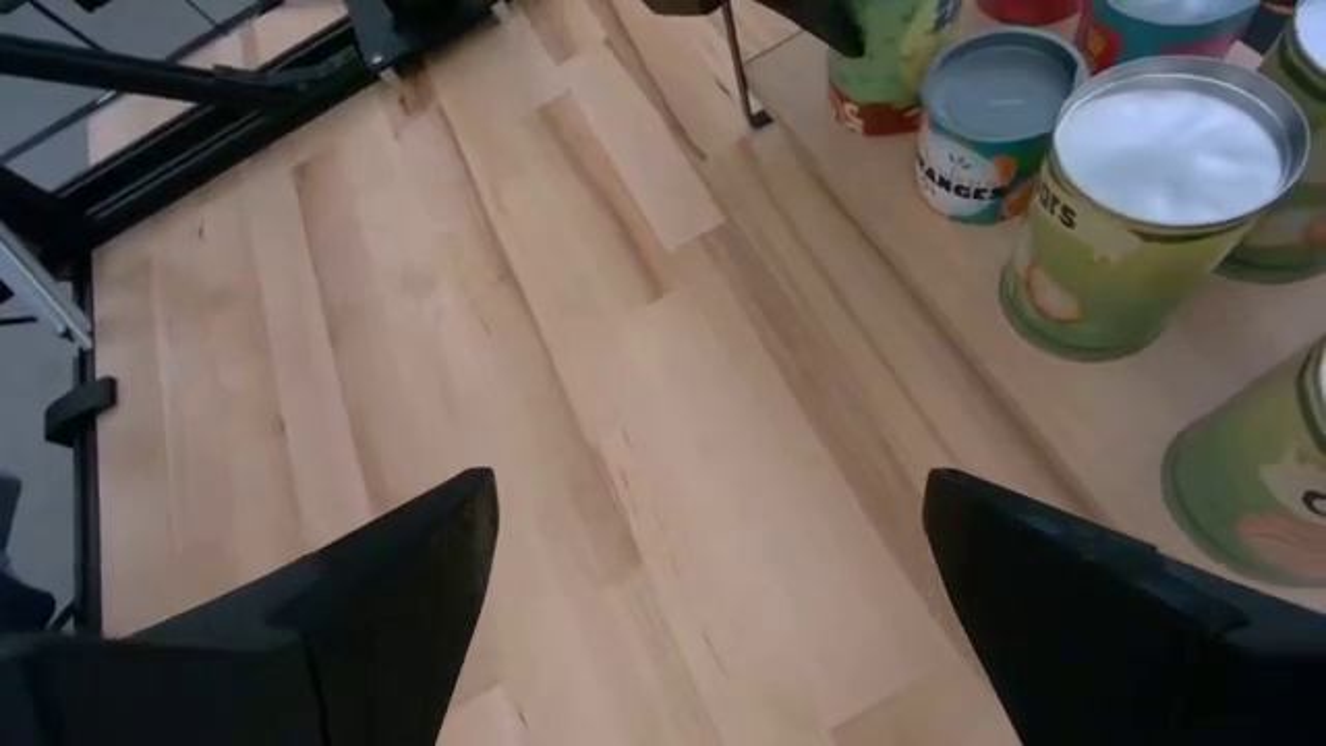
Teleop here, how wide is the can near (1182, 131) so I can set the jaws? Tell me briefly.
Width-wise, the can near (1182, 131) comes in at 69 mm.
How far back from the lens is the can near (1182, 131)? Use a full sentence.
The photo places the can near (1182, 131) at a depth of 217 mm.
